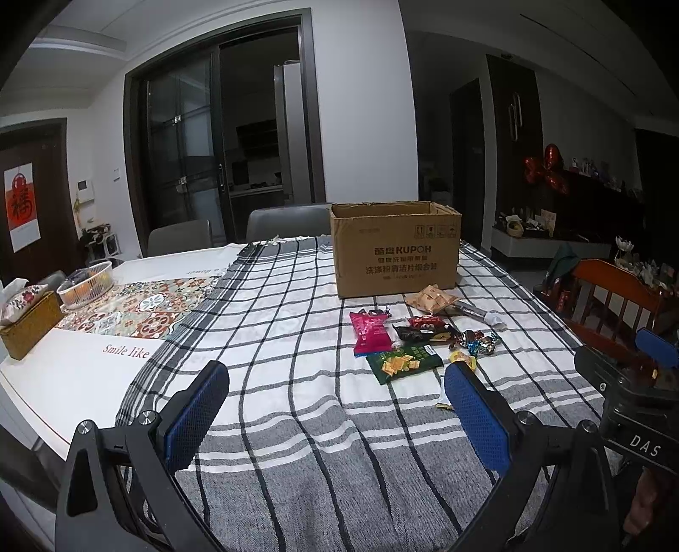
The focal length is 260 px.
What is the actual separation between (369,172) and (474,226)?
6.551ft

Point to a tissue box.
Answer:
(28, 319)

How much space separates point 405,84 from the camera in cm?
120.6

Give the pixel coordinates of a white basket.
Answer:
(87, 284)

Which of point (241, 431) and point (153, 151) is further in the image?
point (153, 151)

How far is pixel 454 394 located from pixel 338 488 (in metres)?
0.155

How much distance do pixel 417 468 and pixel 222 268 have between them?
0.689 m

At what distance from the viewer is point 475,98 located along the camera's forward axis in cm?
207.9

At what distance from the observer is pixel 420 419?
9.25 inches

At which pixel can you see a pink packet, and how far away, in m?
(370, 331), 0.342 m

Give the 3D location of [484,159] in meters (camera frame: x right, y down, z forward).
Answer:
(1.626, -1.420, 2.271)

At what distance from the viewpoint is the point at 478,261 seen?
0.598 metres

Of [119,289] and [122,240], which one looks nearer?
[119,289]

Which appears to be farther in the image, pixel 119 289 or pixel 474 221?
pixel 474 221

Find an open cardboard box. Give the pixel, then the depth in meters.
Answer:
[395,251], 0.437 meters

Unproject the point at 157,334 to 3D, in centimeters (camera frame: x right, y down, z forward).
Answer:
(-34.2, 8.7, 40.8)

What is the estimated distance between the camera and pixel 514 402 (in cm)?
22.5

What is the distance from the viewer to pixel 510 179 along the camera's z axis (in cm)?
205.2

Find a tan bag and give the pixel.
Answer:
(435, 299)

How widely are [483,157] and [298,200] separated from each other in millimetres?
2153

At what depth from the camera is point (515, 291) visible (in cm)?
44.5

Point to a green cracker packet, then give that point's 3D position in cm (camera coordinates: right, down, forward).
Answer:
(405, 361), at (8.5, 8.9, 30.3)

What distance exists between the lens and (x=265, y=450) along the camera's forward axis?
21.2cm
